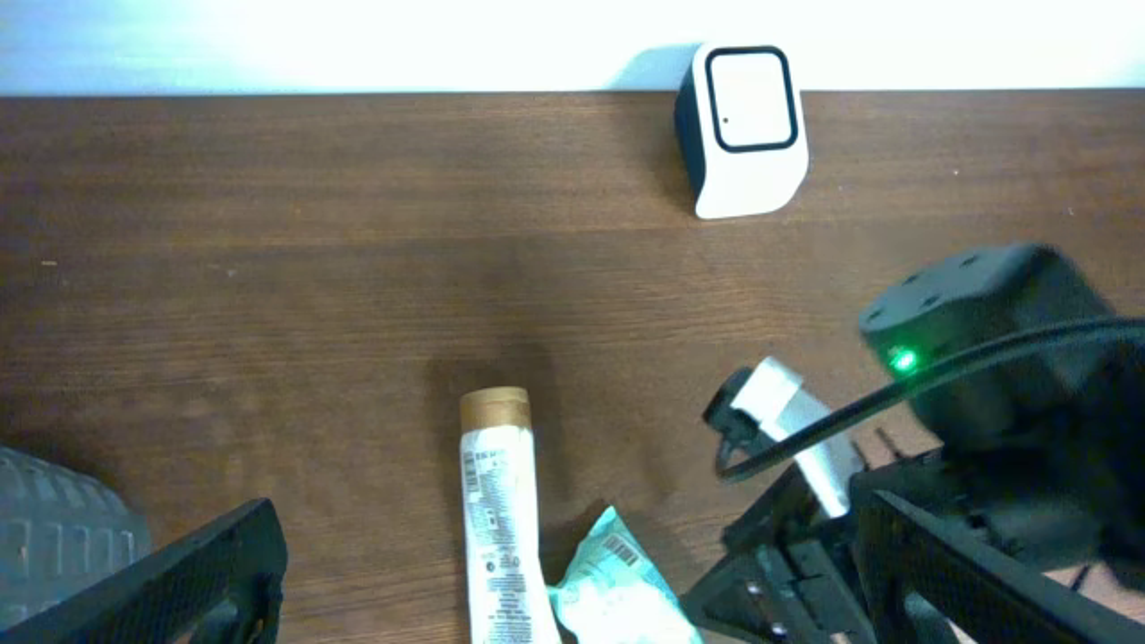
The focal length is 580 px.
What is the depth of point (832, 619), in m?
0.251
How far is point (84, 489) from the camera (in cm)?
31.8
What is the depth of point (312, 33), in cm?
44.8
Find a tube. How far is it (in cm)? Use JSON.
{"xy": [510, 610], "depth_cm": 34.7}
